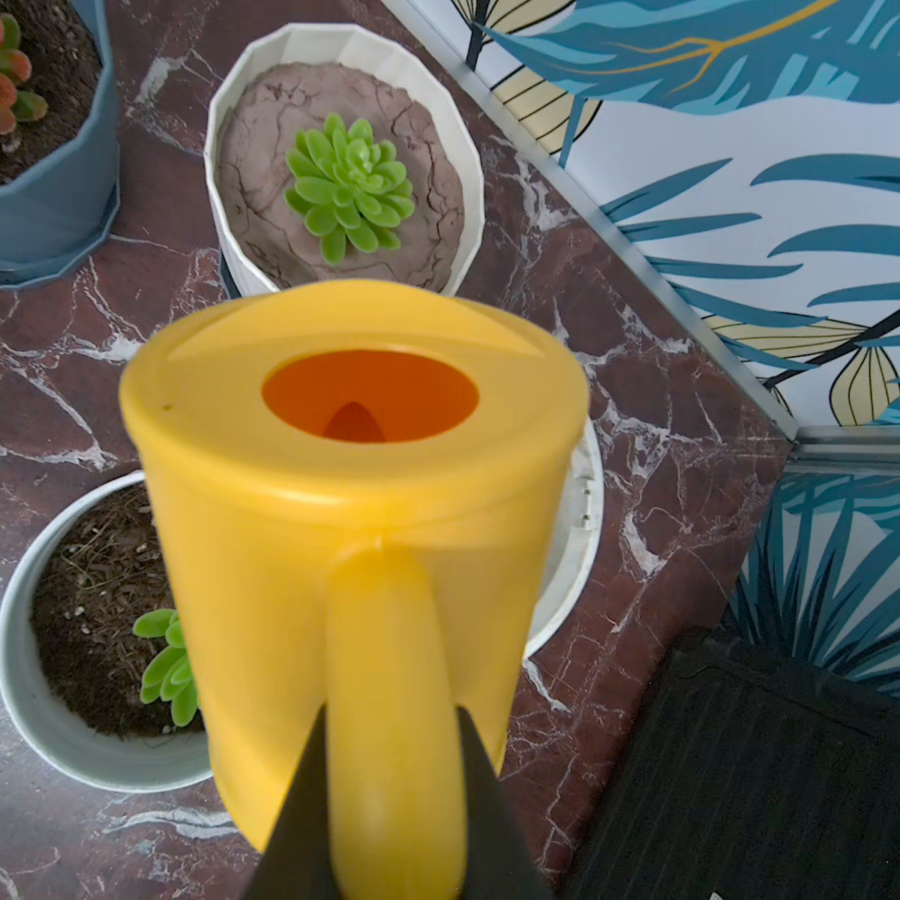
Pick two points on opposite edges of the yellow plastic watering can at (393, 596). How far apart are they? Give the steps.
True span ~ 7.1 cm
Edges: (162, 540), (528, 629)
Apparent span = sqrt((528 - 162)**2 + (629 - 540)**2) = 377 px
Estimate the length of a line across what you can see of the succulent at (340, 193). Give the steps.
True span ~ 5.3 cm
Edges: (302, 215), (399, 162)
Apparent span = sqrt((399 - 302)**2 + (215 - 162)**2) = 111 px
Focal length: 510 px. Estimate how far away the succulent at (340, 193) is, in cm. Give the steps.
Distance from the camera = focal length * true span / apparent span = 510 * 5.3 / 111 = 24.4 cm
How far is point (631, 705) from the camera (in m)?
0.47
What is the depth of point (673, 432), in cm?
48.3
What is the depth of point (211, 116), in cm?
21.7
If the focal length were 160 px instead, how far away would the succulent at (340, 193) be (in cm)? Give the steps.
Distance from the camera = focal length * true span / apparent span = 160 * 5.3 / 111 = 7.6 cm
